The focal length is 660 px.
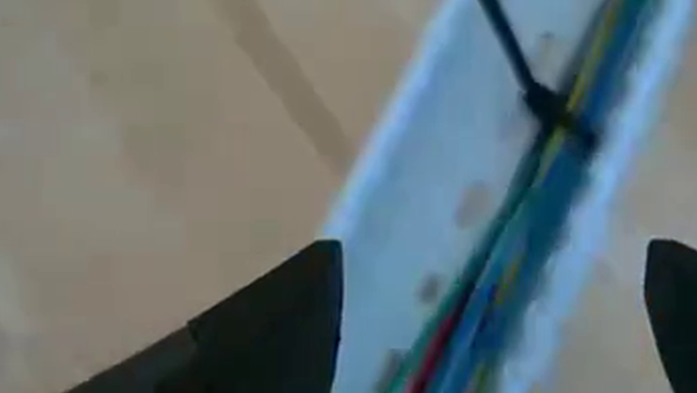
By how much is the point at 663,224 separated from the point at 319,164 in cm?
9.1

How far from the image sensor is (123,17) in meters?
0.198

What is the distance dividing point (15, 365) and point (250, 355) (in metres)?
0.135

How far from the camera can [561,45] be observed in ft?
0.546

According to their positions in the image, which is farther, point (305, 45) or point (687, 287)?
point (305, 45)

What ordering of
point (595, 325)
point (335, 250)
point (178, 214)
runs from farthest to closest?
point (178, 214)
point (595, 325)
point (335, 250)

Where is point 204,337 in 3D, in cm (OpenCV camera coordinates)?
(-1.5, 1.5, 7.3)

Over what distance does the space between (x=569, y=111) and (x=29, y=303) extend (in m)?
0.148

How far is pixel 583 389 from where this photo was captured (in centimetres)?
15.3

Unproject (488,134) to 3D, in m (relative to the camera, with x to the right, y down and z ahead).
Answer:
(0.036, -0.016, 0.162)

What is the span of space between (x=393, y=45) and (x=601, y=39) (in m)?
0.057

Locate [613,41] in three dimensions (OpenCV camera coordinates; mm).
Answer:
(71, -42, 166)

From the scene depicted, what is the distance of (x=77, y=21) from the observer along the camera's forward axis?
7.87 inches

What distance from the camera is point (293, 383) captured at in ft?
0.254

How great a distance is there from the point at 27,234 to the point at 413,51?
0.114 metres

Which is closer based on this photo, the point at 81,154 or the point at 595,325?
the point at 595,325

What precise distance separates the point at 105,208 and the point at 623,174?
137 mm

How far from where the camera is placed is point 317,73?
183 mm

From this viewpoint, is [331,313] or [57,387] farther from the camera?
[57,387]

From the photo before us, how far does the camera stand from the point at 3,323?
0.182m

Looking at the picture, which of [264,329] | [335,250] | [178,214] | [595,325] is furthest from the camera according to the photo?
[178,214]

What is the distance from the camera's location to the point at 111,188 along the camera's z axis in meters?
0.186

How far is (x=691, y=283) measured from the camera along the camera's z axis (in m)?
0.084
